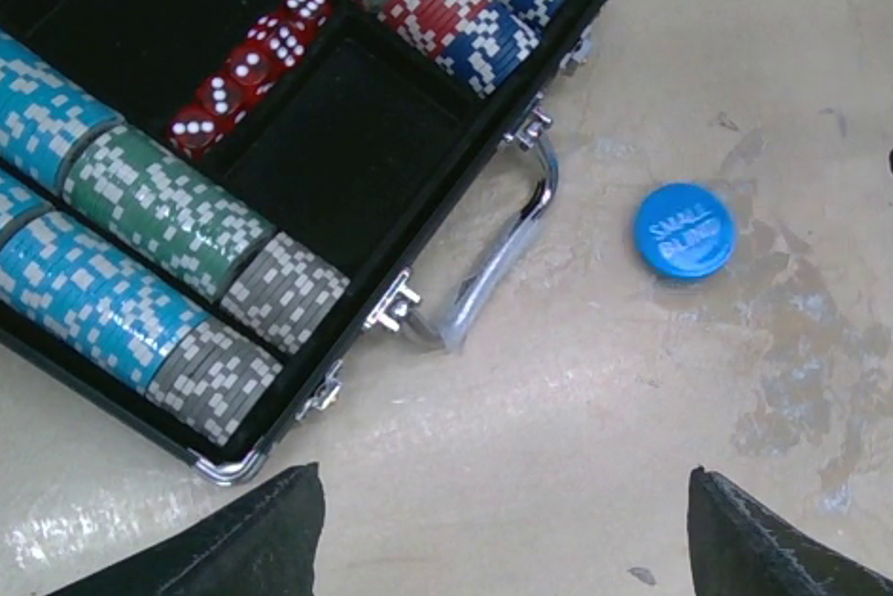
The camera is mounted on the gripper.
Q: Is the blue disc near (683, 218) more than 30 mm in width? Yes or no?
A: yes
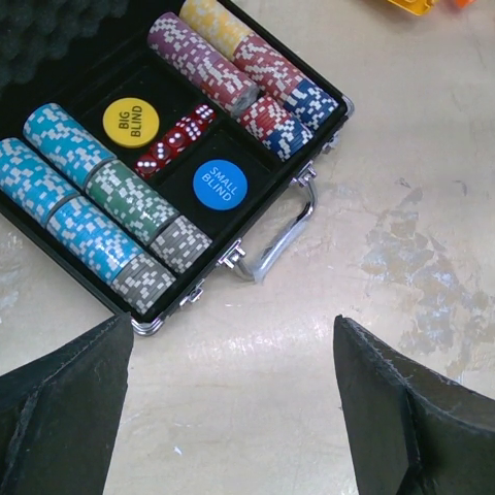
Q: Is the yellow disc near (129, 116) more than 30 mm in width? Yes or no?
A: yes
